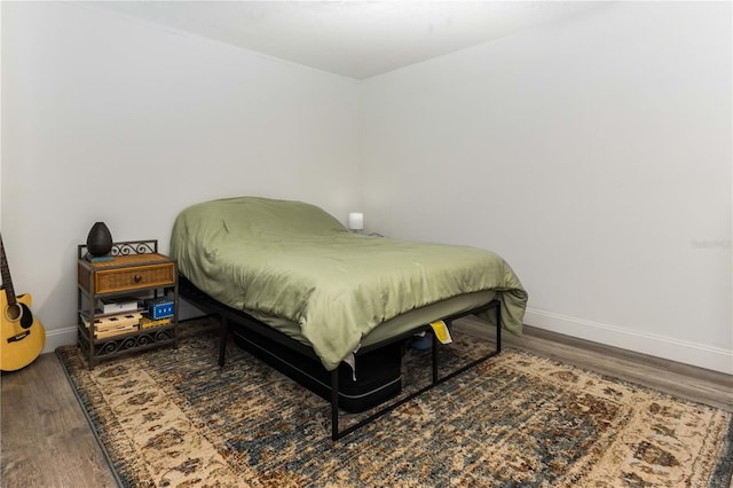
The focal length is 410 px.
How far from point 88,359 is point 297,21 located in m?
2.74

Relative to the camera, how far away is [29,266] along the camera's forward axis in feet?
8.84

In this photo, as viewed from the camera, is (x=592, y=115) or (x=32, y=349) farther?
(x=592, y=115)

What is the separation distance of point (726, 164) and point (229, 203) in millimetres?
3391

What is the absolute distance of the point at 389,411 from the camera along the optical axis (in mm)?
2004

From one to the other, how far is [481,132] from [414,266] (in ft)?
6.45

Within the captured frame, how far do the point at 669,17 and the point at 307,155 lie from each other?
3.06 metres

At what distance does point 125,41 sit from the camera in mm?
2980

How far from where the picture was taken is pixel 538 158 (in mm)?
3246

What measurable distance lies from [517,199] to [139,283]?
2896 mm

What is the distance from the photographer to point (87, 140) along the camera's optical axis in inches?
113

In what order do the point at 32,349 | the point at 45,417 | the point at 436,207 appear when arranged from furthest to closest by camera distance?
the point at 436,207
the point at 32,349
the point at 45,417

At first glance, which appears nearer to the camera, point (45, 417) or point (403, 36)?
point (45, 417)

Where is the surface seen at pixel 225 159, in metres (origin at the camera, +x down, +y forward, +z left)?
(-0.74, 3.60, 1.25)

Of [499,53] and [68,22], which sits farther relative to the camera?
[499,53]

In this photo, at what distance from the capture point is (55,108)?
8.95 feet

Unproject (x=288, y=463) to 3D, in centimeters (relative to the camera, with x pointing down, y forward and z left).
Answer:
(87, 161, 31)

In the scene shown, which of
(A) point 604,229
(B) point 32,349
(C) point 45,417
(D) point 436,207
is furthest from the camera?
(D) point 436,207

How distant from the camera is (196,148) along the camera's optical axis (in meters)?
3.42

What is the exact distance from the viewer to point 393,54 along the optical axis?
3.79m

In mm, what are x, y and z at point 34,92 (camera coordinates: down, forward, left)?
(-987, 2650, 2156)

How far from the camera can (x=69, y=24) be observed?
8.98ft

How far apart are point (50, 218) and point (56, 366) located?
0.98 meters
